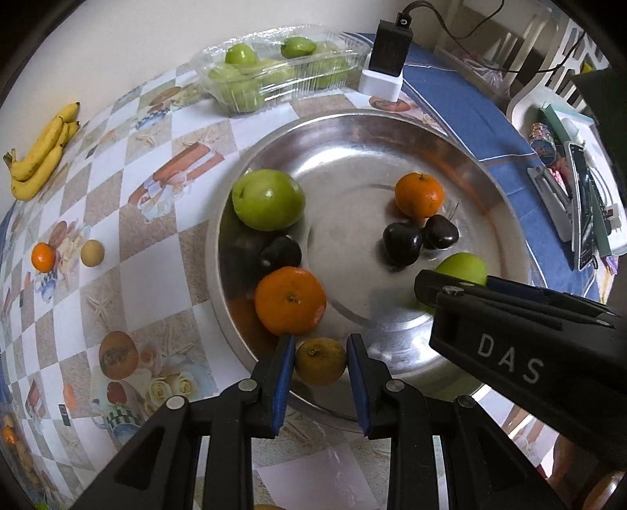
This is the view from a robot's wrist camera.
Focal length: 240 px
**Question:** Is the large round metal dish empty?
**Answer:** No, it has several pieces of fruit in it.

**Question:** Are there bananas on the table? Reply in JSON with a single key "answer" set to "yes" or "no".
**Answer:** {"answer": "yes"}

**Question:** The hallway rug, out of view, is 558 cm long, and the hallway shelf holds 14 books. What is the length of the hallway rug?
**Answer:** The hallway rug is 558 cm long.

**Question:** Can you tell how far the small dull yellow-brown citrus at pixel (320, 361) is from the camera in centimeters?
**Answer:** 10.8 cm

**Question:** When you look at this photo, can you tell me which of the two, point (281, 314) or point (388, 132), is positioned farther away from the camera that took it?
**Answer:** Point (388, 132)

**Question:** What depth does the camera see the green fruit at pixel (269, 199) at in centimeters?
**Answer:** 12.9 cm

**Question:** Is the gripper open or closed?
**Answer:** The gripper is open, with a gap between its two fingers.

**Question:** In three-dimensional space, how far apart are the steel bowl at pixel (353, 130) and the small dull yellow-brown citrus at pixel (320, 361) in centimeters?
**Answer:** 17.6 cm

